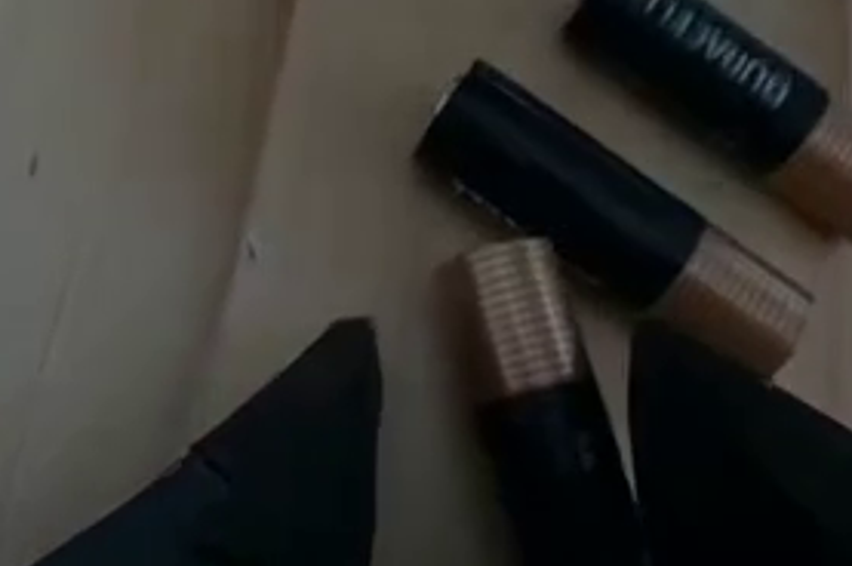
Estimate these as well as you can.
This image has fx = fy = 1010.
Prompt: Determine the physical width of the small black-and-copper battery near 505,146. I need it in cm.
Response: around 1.3cm

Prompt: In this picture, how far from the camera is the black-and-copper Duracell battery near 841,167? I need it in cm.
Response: around 12.5cm

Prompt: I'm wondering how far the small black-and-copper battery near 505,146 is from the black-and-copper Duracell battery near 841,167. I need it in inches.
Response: around 1.8in

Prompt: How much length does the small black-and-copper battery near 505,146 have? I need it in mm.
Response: around 49mm

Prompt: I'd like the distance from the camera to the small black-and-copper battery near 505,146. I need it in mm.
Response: around 113mm

